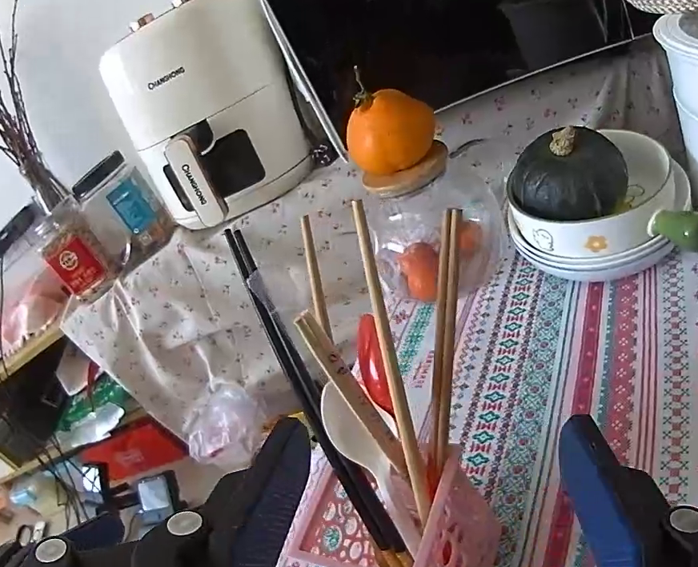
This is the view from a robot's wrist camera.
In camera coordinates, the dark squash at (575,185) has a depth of 0.346m.
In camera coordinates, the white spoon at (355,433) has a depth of 0.239m.
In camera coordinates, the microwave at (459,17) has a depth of 0.460m.
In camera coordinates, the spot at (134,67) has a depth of 0.527m.
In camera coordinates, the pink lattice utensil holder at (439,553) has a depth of 0.202m.
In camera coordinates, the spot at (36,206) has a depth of 0.904m.
